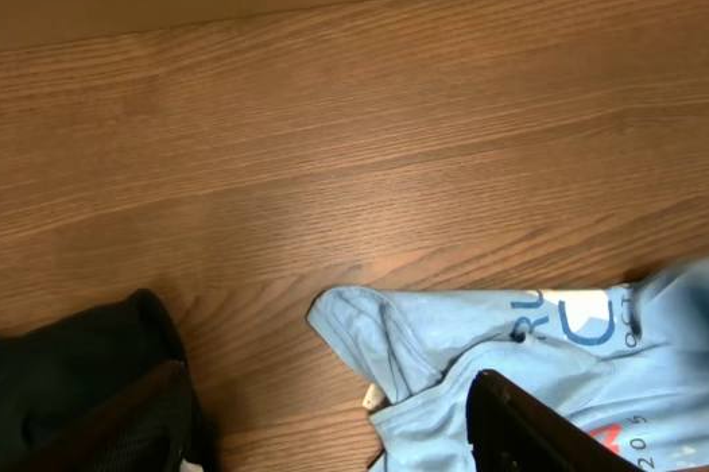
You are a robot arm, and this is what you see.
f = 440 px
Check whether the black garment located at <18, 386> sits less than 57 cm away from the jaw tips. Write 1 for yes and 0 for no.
1
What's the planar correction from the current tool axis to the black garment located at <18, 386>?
left 19.2 cm; down 13.0 cm
